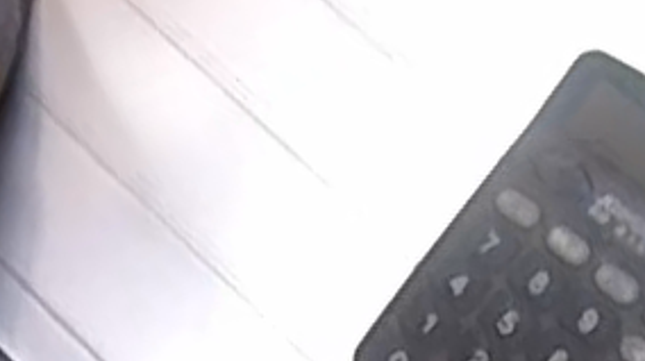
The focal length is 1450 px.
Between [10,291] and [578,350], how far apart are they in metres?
0.210

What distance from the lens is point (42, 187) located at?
543mm

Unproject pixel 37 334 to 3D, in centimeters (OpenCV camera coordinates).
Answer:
(-10.5, 5.7, 54.7)

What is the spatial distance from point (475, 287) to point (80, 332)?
15.4 centimetres

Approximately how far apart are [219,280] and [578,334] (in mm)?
143

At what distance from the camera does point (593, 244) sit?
0.489 m

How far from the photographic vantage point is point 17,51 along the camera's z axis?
532 mm

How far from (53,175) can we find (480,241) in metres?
0.161

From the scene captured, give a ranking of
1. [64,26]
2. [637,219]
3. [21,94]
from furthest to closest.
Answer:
[64,26] → [21,94] → [637,219]

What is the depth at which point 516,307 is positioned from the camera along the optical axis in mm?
492

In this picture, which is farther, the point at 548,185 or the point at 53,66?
the point at 53,66

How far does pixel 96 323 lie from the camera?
0.549 metres

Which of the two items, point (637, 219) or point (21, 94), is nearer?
point (637, 219)

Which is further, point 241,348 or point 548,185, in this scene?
point 241,348

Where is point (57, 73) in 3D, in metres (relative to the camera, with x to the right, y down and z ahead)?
(-0.107, -0.043, 0.604)

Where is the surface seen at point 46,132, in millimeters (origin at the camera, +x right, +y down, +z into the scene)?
(-100, -17, 543)

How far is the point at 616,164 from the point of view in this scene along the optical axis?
1.593ft

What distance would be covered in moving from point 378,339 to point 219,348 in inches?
3.08

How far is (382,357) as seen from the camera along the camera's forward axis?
1.630ft

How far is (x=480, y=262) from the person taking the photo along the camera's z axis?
1.626ft

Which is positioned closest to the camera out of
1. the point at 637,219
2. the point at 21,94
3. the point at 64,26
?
the point at 637,219

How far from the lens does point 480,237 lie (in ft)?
1.628

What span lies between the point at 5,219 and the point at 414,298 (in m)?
0.156
